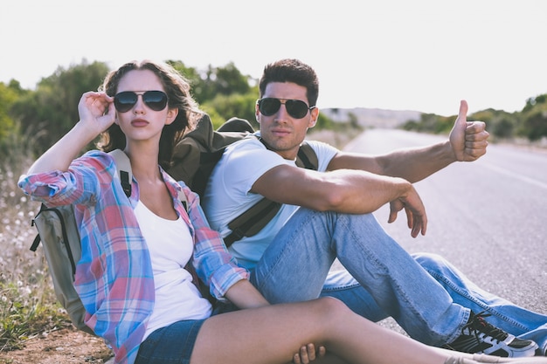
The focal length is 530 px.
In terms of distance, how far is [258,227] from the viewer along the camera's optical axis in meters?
2.97

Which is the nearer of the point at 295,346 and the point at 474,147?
the point at 295,346

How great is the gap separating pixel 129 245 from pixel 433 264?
5.51 feet

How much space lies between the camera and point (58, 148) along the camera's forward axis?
216 centimetres

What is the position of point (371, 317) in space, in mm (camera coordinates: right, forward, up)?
(559, 2992, -771)

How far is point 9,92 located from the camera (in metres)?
17.5

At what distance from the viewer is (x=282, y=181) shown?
2.70 metres

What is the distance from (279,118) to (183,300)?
1.36m

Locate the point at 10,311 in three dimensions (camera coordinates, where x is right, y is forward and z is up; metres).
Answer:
(-1.64, 3.27, -0.80)

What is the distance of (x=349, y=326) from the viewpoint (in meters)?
2.21

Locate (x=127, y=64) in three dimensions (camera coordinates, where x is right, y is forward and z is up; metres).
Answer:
(-0.74, 2.66, 0.60)

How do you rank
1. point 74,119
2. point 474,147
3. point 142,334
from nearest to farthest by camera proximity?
point 142,334
point 474,147
point 74,119

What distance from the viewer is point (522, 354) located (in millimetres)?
2406

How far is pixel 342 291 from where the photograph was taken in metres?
2.99

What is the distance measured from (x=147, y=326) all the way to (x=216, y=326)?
294 mm

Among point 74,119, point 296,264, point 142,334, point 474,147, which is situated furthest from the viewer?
point 74,119

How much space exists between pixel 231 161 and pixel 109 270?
0.99 metres

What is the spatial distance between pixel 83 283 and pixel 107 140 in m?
0.82

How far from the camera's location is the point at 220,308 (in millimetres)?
2613

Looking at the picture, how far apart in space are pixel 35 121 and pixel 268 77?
576 inches

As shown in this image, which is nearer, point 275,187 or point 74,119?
point 275,187

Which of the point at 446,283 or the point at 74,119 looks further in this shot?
the point at 74,119

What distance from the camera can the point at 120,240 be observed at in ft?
7.29
